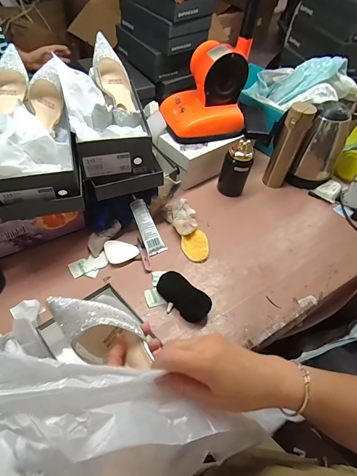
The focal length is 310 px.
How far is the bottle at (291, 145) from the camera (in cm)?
87.8
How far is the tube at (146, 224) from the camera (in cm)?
77.6
